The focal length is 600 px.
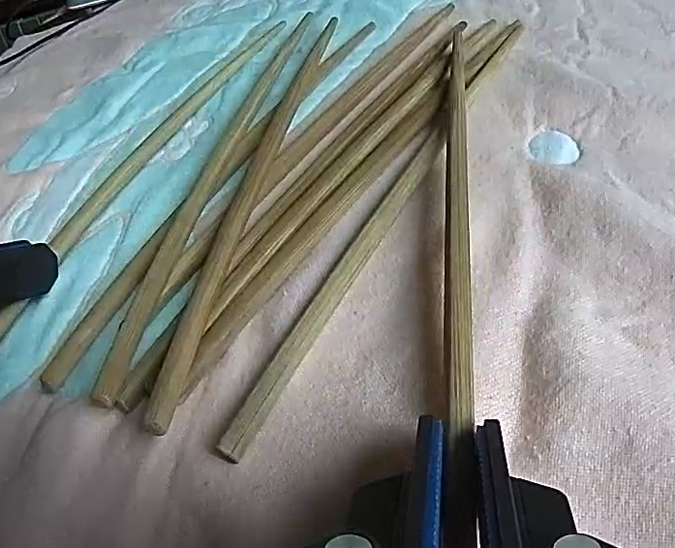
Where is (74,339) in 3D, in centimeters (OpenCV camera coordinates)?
(-9.2, 2.2, 19.2)

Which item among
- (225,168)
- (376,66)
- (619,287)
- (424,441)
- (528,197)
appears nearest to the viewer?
(424,441)

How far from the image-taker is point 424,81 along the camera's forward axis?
24.9 cm

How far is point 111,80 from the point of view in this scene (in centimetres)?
34.3

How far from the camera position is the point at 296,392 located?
0.523ft

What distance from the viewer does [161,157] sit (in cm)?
26.5

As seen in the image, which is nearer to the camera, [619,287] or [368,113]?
[619,287]

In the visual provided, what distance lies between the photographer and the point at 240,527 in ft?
0.45

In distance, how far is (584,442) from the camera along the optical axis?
12.7 centimetres

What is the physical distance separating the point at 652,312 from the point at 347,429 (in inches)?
3.49

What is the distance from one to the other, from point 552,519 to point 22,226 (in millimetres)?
262

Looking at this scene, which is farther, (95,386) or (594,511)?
(95,386)

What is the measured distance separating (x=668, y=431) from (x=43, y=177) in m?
0.30

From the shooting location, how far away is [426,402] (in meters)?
0.15

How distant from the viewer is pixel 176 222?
8.55 inches

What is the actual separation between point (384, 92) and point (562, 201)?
0.10m

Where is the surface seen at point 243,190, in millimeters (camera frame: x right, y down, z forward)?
(-35, -30, 216)

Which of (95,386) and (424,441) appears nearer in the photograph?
(424,441)

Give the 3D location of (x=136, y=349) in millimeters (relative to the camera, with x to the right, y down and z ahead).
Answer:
(-65, 23, 182)

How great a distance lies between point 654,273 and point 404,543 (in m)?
0.12

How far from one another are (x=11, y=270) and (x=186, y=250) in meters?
0.07

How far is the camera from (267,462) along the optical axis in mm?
147

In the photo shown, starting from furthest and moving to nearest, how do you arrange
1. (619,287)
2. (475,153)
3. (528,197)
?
(475,153) → (528,197) → (619,287)
